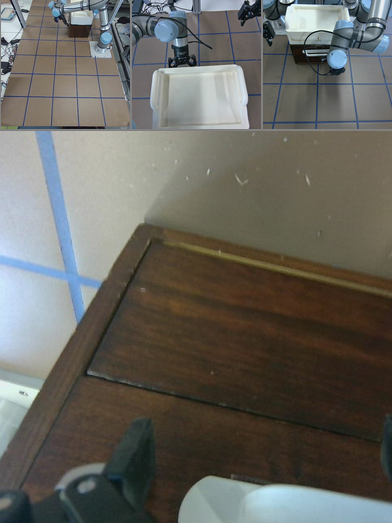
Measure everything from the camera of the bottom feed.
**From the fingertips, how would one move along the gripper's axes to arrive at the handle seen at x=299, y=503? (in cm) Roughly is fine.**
Reaching the handle seen at x=299, y=503 means the fingers travel 2cm to the right, 4cm down and 0cm forward.

